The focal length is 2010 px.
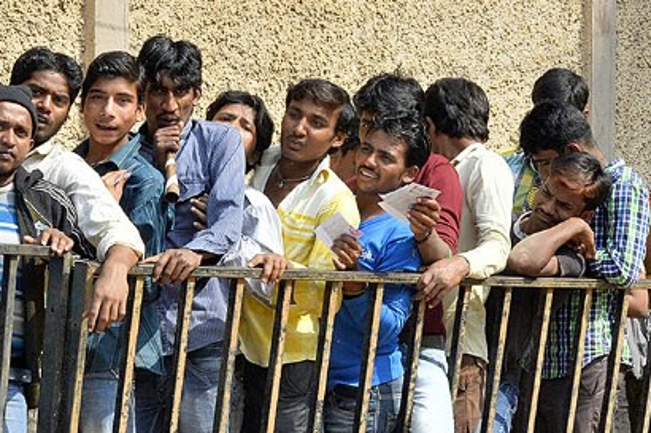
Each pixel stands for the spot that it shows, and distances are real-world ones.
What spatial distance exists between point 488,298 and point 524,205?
2.39 ft

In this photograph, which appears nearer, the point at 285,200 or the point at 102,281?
the point at 102,281

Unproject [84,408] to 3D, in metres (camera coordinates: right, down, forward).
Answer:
(-0.75, 0.60, 6.26)

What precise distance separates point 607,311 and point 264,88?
201cm

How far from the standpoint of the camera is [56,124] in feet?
22.1

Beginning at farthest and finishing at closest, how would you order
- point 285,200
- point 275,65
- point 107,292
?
point 275,65 → point 285,200 → point 107,292

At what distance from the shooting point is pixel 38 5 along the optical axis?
25.7ft

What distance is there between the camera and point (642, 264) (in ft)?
23.5

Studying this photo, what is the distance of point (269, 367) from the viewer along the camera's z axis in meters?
6.46

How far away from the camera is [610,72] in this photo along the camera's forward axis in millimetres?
9738

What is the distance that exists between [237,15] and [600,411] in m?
2.34

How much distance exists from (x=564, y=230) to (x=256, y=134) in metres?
1.26

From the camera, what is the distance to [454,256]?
6.71 metres

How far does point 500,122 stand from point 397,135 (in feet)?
8.45

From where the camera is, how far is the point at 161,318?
6388 mm

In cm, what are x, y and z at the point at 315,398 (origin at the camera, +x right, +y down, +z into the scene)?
(-3, 59, 649)

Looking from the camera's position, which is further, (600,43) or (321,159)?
(600,43)

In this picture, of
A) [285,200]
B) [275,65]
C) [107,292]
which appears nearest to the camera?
[107,292]

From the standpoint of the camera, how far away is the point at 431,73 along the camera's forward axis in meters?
9.09

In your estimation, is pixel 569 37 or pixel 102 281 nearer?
pixel 102 281

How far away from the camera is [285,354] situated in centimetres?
659

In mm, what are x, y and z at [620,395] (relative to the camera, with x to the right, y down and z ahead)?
(1294, 788, 8872)

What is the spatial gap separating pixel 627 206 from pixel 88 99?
1899 millimetres
